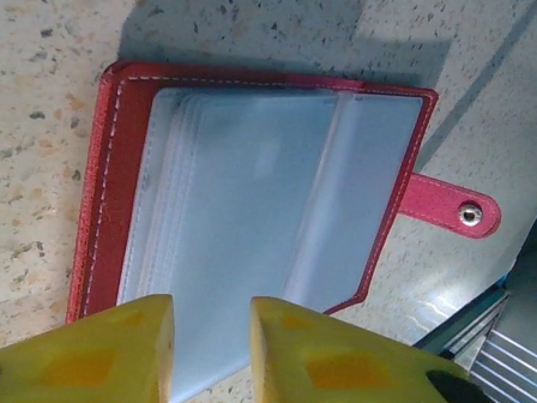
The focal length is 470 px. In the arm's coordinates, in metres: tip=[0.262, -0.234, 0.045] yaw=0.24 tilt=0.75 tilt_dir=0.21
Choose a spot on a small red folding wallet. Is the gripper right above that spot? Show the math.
Small red folding wallet: pixel (237, 185)
Going straight down, the gripper lands at: (139, 258)
Error right in the picture ≈ 0.028 m
Error up in the picture ≈ 0.011 m
Picture right, in the arm's axes = (cos(yaw), sin(yaw)) = (cos(0.24), sin(0.24)) = (0.971, 0.238)
Picture up, in the arm's axes = (-sin(yaw), cos(yaw)) = (-0.238, 0.971)
Move = error right · picture right + error up · picture up = 0.028 · (0.971, 0.238) + 0.011 · (-0.238, 0.971) = (0.025, 0.017) m
Goal = tip + move = (0.262, -0.234) + (0.025, 0.017) = (0.287, -0.217) m
Length of the move = √(0.025² + 0.017²) = 0.030 m
Lined up (within 0.02 m)? 0.030 ≥ 0.02, so no
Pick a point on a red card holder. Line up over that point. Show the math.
Red card holder: pixel (466, 212)
Going straight down, the gripper lands at: (139, 258)
Error right in the picture ≈ 0.161 m
Error up in the picture ≈ -0.054 m, after correcting for the viewing angle (in raw pixels, the point is above the landing spot)
Picture right, in the arm's axes = (cos(yaw), sin(yaw)) = (cos(0.24), sin(0.24)) = (0.971, 0.238)
Picture up, in the arm's axes = (-sin(yaw), cos(yaw)) = (-0.238, 0.971)
Move = error right · picture right + error up · picture up = 0.161 · (0.971, 0.238) + (-0.054) · (-0.238, 0.971) = (0.169, -0.014) m
Goal = tip + move = (0.262, -0.234) + (0.169, -0.014) = (0.431, -0.248) m
Length of the move = √(0.169² + (-0.014)²) = 0.170 m
Lined up before the move (within 0.02 m)? 0.170 ≥ 0.02, so no
